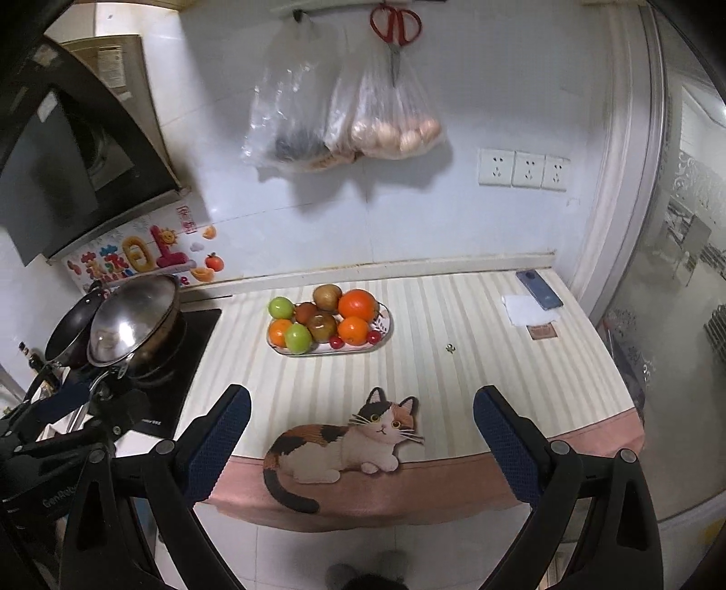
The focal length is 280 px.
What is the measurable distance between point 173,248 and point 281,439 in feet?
1.984

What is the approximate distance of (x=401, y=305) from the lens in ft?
2.163

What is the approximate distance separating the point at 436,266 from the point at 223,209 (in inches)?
22.14

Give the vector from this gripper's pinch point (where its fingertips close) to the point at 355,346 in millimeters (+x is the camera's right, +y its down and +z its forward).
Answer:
(-14, 40, 434)

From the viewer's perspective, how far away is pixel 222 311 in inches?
28.42

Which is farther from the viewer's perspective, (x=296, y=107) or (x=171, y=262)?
(x=171, y=262)

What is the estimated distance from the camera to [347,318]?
1.833 ft

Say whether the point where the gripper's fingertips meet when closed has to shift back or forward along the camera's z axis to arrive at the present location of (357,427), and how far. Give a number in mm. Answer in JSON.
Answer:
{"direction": "forward", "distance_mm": 324}

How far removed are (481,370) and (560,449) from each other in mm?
476

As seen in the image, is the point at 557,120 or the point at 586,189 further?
the point at 586,189

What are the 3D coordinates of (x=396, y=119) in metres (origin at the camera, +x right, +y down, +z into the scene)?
(0.059, -0.330, 0.407)

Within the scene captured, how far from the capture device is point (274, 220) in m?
0.626

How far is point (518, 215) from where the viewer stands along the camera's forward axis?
24.05 inches

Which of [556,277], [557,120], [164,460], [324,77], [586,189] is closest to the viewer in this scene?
[164,460]

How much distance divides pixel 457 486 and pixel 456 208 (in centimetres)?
57.9

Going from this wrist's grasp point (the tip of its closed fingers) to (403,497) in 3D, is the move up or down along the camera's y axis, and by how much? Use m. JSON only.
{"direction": "down", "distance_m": 0.250}

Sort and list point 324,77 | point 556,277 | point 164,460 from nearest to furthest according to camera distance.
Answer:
point 164,460 → point 324,77 → point 556,277

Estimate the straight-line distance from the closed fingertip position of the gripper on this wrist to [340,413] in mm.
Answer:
380

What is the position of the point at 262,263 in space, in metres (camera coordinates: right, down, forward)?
(-0.269, -0.120, 0.715)

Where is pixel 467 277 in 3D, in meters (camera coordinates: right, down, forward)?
(0.280, -0.084, 0.708)

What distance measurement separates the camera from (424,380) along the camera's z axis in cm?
50.6

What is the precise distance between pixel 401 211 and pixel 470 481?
1.859ft

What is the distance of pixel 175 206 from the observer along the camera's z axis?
1.873ft

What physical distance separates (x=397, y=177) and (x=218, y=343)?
0.576m

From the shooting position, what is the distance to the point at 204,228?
24.59 inches

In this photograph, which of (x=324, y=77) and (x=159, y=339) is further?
(x=159, y=339)

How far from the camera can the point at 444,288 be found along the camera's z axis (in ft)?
2.251
